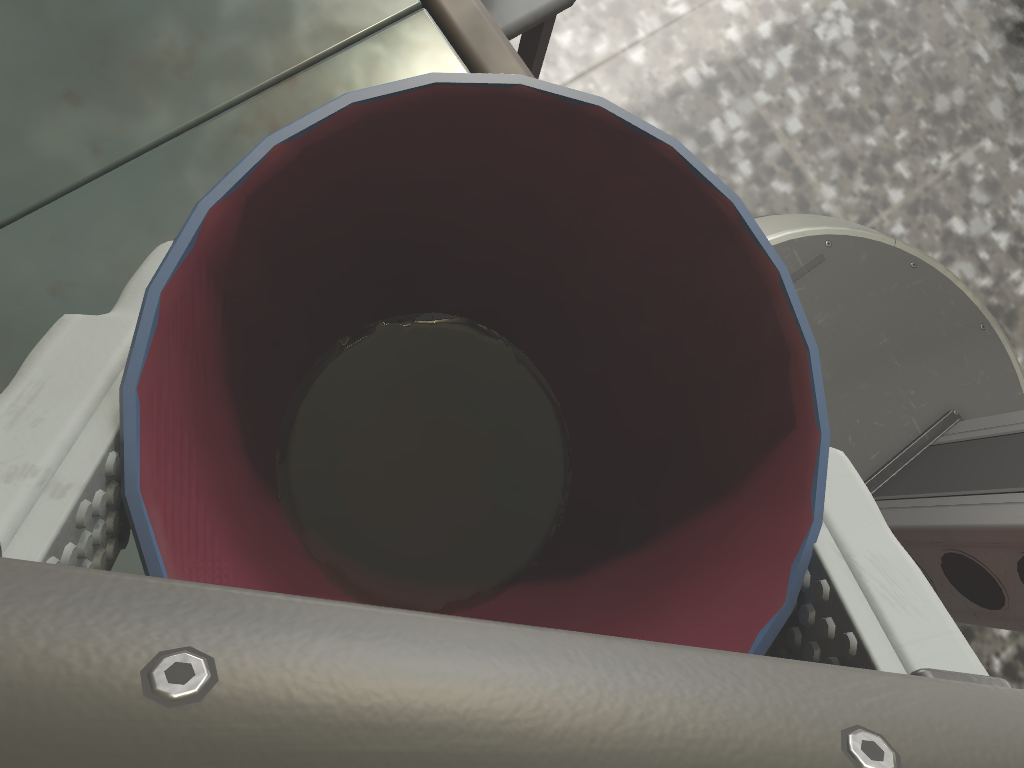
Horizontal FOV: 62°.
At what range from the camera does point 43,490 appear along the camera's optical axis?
85mm

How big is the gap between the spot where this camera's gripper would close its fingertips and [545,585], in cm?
5.2

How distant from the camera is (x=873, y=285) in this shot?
1.001m

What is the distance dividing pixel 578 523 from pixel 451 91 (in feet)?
0.314

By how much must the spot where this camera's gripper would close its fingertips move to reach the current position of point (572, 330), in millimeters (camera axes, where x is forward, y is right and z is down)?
(16, 20, -4)

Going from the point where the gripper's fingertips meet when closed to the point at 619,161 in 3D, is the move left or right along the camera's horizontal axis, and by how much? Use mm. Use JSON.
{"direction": "right", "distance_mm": 23}

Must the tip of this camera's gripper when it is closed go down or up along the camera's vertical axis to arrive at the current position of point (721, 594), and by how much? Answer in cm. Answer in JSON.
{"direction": "down", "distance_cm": 3.6}

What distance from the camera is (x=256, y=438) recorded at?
0.519ft

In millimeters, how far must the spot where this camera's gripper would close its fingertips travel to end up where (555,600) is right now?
52

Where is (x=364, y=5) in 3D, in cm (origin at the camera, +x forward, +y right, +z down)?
(30.3, -5.2, -13.4)

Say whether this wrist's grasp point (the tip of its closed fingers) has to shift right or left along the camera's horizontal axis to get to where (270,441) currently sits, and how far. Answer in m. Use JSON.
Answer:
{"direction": "left", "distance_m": 0.039}

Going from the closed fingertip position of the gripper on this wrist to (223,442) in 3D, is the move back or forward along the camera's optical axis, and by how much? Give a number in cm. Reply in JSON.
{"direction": "back", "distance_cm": 1.9}

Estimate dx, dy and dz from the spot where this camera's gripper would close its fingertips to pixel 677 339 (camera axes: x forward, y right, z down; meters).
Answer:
(-0.012, 0.035, -0.001)

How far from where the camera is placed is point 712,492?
13.3cm

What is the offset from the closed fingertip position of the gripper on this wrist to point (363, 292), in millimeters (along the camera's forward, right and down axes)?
(13, -21, -11)

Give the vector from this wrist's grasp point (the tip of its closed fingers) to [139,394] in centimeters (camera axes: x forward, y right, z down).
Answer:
(-5.7, -3.4, 0.8)

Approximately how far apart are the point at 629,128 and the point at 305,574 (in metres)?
0.101

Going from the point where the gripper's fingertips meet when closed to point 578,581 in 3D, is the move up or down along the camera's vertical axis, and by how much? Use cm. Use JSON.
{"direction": "down", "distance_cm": 4.4}

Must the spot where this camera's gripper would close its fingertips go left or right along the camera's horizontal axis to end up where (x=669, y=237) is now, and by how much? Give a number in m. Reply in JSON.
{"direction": "right", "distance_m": 0.031}

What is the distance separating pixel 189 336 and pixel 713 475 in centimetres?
7.9
